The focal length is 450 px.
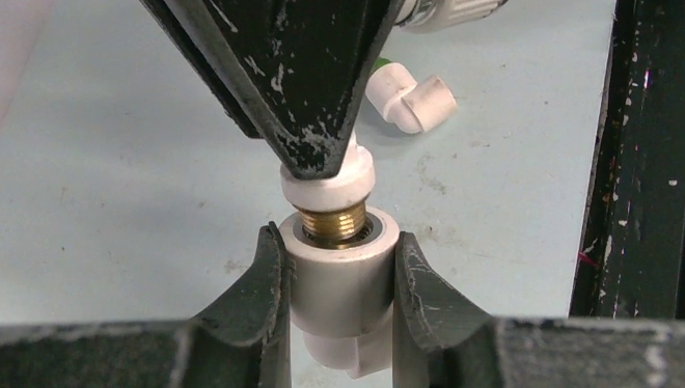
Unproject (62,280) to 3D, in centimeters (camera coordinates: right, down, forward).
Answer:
(-29.3, 9.1, 47.9)

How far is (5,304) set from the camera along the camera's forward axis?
508 mm

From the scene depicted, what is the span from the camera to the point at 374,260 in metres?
0.125

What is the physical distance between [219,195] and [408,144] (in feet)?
0.604

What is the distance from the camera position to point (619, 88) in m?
0.298

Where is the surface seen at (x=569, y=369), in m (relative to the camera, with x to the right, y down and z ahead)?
(0.016, 0.013, 0.032)

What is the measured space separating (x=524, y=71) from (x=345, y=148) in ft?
0.895

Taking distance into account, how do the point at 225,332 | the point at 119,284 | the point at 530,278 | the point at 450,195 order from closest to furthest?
the point at 225,332, the point at 530,278, the point at 450,195, the point at 119,284

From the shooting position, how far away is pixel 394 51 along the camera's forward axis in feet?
1.251

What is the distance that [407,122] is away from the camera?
0.328m

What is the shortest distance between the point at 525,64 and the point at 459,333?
311 millimetres

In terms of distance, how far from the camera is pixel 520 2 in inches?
13.51

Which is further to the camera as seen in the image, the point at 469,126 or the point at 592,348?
the point at 469,126

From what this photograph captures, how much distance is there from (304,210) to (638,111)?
0.892 feet

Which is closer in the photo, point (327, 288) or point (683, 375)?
point (683, 375)

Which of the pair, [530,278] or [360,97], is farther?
[530,278]

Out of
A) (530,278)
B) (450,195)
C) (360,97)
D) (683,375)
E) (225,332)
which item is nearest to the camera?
(683,375)

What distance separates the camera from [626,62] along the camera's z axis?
0.300m

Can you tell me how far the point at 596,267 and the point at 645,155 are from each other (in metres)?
0.080

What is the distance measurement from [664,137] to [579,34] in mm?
97

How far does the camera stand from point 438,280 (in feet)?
0.325

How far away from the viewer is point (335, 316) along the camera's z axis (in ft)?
0.427

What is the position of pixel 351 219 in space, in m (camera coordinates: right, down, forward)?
(0.003, 0.007, 0.125)
